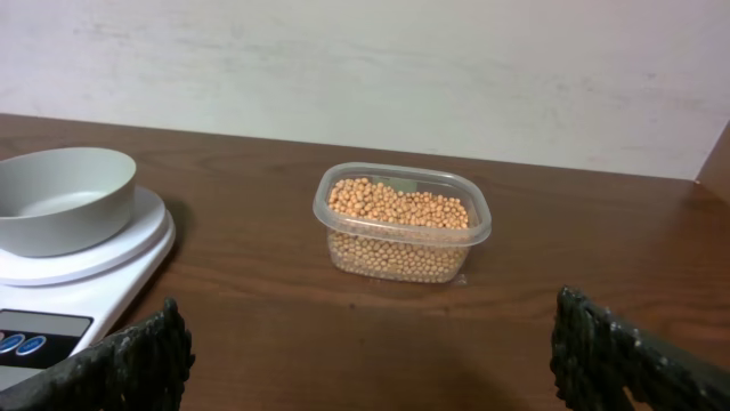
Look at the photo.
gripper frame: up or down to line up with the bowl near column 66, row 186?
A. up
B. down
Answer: B.
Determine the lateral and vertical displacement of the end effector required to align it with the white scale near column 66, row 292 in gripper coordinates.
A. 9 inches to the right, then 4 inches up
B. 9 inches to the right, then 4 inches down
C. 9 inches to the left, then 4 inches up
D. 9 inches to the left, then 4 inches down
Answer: D.
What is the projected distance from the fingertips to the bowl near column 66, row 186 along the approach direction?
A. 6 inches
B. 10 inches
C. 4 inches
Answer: B.
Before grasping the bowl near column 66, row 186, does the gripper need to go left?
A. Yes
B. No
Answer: A.
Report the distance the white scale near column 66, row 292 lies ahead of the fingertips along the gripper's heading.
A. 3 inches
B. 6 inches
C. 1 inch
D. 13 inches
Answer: B.
